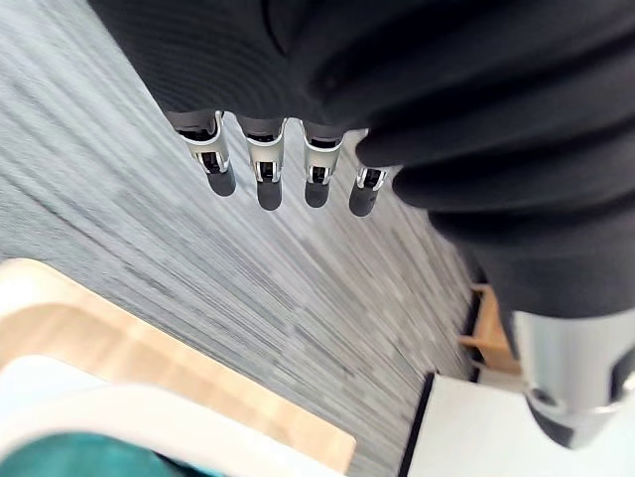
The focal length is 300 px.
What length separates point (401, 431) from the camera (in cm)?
113.5

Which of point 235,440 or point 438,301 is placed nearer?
point 235,440

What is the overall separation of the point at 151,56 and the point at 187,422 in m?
0.13

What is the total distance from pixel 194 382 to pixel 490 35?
0.25 metres

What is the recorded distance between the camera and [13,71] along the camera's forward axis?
1.556 ft

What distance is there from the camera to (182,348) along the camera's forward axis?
0.740 ft

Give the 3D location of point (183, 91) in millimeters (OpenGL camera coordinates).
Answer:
(-37, 40, -78)

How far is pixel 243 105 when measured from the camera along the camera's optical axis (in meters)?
0.08

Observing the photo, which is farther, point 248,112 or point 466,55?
point 248,112

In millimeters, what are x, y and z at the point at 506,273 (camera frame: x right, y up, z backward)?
(43, -6, -73)

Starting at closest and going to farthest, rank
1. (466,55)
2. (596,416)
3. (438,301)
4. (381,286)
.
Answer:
(466,55) → (596,416) → (381,286) → (438,301)

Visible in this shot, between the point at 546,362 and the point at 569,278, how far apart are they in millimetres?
34

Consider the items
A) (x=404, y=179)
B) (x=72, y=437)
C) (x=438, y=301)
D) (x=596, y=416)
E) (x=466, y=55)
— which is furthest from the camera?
(x=438, y=301)

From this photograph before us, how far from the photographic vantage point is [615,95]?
41mm

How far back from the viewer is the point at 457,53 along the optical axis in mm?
41

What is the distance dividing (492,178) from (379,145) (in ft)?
0.07

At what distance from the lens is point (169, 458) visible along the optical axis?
12.2 cm

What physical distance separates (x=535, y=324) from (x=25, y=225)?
664 mm

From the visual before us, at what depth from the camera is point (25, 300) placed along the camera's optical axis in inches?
6.52

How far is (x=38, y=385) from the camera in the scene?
6.45 inches

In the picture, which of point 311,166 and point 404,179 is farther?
point 311,166

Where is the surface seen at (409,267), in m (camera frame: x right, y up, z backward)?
(0.330, -0.079, -1.196)

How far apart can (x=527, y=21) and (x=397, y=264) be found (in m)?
1.14
